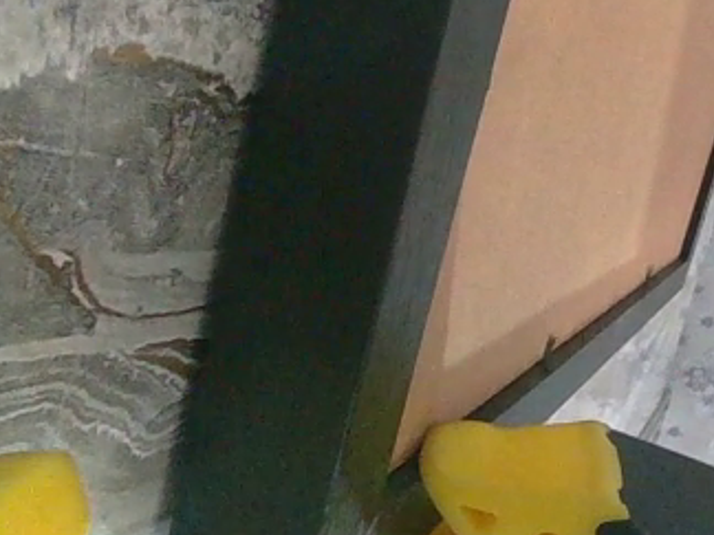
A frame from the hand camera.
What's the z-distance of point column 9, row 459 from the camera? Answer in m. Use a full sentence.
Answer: Point column 9, row 459 appears at a camera distance of 0.095 meters.
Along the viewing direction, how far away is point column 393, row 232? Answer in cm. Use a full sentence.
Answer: Seen from the camera, point column 393, row 232 lies at a depth of 11.9 centimeters.
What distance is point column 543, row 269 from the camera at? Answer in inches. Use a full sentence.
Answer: From the viewpoint of this photo, point column 543, row 269 is 9.1 inches away.
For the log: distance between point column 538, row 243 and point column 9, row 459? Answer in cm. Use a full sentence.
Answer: The direct distance between point column 538, row 243 and point column 9, row 459 works out to 15.2 centimeters.
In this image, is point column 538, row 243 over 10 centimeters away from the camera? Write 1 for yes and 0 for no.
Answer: 1
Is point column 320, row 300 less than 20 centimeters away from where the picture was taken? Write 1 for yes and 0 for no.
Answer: 1
